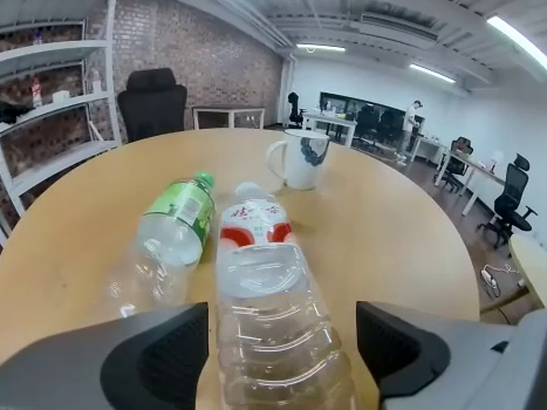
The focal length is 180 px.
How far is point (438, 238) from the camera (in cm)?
24.1
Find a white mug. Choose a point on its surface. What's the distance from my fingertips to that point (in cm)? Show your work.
Where the fingertips would meet: at (298, 296), depth ≈ 11.0 cm
White mug: at (303, 147), depth ≈ 25.7 cm
Ahead = object depth − fingertip depth = 25.7 − 11.0 = 14.7 cm
Right of the fingertips ≈ 1.9 cm
Down from the fingertips ≈ -15.6 cm
Total distance = √(ahead² + right² + down²) = √(14.7² + 1.9² + (-15.6)²) = 21.5 cm
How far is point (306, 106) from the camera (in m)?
5.39
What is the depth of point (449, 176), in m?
3.06
